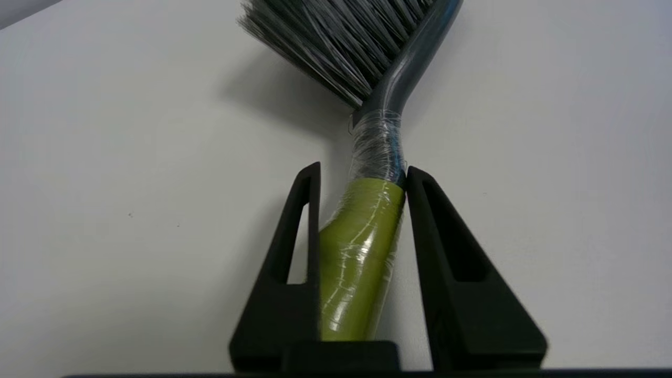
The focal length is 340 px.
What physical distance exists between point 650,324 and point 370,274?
11.4 cm

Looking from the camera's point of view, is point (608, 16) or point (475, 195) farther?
point (608, 16)

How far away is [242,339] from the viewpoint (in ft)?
0.215

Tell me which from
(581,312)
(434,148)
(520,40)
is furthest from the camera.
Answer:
(520,40)

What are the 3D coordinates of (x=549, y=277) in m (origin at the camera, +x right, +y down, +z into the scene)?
(0.082, 0.033, 0.133)

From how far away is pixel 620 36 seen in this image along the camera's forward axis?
0.189 metres

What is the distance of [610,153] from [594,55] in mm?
64

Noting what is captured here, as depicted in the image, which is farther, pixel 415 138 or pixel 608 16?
pixel 608 16

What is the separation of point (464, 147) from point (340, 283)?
0.337ft

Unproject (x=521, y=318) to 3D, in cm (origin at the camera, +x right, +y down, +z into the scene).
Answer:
(3.6, 2.5, 6.7)

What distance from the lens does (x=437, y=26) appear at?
145 mm

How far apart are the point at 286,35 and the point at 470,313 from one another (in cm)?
11.7

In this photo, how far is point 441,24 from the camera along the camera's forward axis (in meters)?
0.146

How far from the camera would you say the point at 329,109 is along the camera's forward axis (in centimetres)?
18.4

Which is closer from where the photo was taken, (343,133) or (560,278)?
(560,278)

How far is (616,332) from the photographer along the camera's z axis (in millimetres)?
124

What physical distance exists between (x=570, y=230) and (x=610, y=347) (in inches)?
1.77

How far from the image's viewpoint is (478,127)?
0.541ft

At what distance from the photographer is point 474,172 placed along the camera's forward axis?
0.508 feet

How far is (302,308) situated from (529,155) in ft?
0.447

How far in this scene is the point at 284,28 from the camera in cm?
13.2

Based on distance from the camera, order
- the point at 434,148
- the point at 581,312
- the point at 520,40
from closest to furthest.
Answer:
1. the point at 581,312
2. the point at 434,148
3. the point at 520,40

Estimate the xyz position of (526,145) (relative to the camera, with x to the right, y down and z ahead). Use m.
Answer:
(0.088, -0.023, 0.160)
